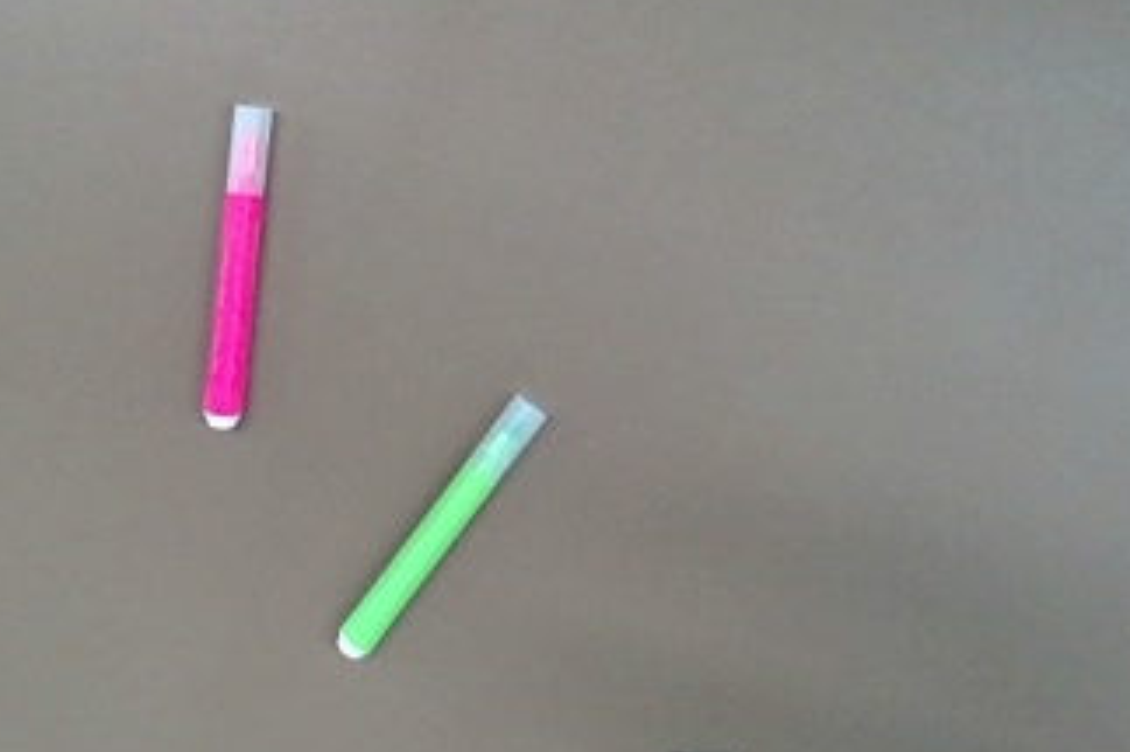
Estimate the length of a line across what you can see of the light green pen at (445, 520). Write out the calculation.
Real span ≈ 13.3 cm
Opposite edges: (345, 656), (532, 403)
Span in the image = √((532 - 345)² + (656 - 403)²) = 315 px
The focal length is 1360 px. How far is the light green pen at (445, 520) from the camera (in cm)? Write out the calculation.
Distance = focal length × real span / span in the image = 1360 × 13.3 / 315 = 57.4 cm
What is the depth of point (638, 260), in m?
0.544
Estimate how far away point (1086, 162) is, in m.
0.526
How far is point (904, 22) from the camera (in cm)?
52.5
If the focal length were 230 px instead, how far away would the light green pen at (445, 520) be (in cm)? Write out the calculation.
Distance = focal length × real span / span in the image = 230 × 13.3 / 315 = 9.7 cm
